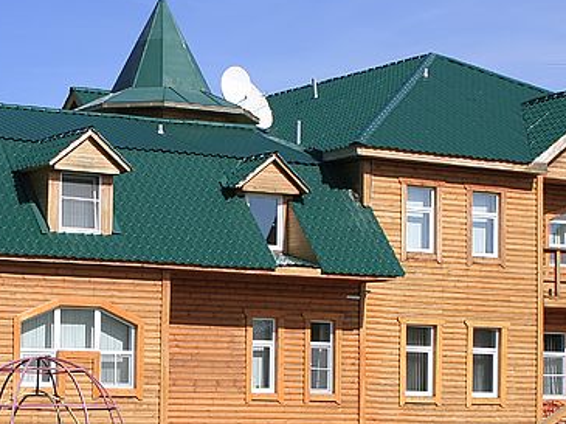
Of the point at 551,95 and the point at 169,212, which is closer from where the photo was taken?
the point at 169,212

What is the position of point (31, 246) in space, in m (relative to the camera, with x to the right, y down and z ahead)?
(-4.73, 0.64, 30.07)

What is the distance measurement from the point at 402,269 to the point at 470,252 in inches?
96.8

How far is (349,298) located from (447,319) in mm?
2608

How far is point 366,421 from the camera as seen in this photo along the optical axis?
113 feet

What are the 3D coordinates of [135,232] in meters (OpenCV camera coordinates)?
(-2.90, 0.39, 31.54)

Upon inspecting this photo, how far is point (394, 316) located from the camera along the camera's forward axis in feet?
115

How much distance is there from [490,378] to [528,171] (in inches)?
185

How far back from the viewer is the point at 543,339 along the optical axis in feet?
124

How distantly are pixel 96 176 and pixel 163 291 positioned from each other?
261cm

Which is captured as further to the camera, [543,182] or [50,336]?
[543,182]

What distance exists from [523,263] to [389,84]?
17.2 ft

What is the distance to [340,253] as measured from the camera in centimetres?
3328

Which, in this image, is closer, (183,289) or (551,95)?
(183,289)

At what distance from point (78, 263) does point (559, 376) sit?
45.3ft

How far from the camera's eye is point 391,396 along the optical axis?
34955 mm

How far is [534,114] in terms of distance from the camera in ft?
127

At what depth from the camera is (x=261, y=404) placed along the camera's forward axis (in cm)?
3325

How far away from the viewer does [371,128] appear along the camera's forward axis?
3483cm

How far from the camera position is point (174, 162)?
109 feet

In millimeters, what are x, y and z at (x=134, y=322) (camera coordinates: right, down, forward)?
(-2914, 2155, 31346)
